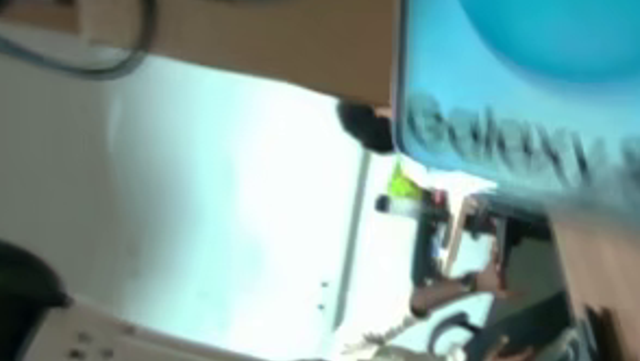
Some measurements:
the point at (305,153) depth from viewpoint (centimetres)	277
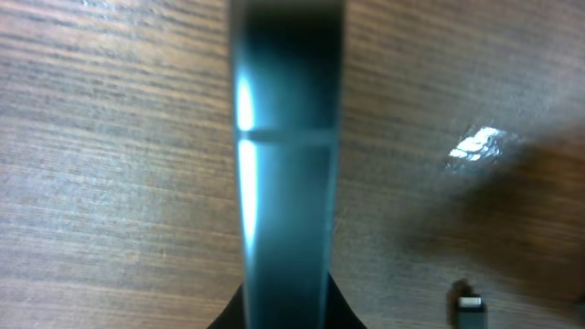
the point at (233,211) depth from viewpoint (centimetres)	10
